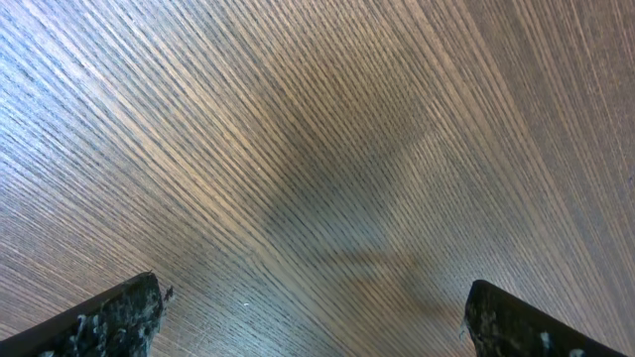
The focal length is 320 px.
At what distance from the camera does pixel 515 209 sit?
0.160m

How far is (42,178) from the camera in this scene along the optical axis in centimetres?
11.7

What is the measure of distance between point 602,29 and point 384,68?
93 millimetres

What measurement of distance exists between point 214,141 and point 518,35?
12.5cm

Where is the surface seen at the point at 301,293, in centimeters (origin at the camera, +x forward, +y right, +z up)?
(15.8, -0.9, -5.6)

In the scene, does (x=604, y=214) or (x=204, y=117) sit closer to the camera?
(x=204, y=117)

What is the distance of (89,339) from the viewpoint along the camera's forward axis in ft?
0.219

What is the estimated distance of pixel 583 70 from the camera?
135mm

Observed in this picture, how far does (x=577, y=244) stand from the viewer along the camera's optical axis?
0.178 meters

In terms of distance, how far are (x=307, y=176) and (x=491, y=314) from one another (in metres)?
0.080

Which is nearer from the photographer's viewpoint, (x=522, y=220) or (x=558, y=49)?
(x=558, y=49)

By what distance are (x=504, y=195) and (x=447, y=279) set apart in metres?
0.052

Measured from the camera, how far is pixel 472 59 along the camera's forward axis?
12.5 centimetres

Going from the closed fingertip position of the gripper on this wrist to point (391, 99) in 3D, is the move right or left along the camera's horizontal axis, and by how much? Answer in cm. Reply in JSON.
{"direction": "right", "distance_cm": 2.9}

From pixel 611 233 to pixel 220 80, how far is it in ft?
0.718

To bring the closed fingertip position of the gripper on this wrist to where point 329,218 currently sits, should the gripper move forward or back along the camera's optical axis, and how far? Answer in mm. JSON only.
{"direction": "forward", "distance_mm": 48}

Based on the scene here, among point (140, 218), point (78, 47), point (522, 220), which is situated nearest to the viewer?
point (78, 47)

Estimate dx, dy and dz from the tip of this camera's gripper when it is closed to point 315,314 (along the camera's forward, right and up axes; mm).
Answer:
(70, -1, -36)

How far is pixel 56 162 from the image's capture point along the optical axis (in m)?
0.115

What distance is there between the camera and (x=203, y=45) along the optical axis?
10.8 centimetres

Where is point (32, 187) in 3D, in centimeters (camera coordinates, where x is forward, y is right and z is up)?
(11.8, -10.6, -0.3)

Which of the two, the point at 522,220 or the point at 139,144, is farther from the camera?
the point at 522,220

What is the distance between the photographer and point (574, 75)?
135 millimetres

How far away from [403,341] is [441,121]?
0.129 m

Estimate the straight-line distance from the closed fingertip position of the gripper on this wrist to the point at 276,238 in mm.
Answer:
52

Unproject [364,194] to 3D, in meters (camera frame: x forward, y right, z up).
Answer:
(0.142, 0.020, -0.007)

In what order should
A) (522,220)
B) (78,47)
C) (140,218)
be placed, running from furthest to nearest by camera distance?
(522,220), (140,218), (78,47)
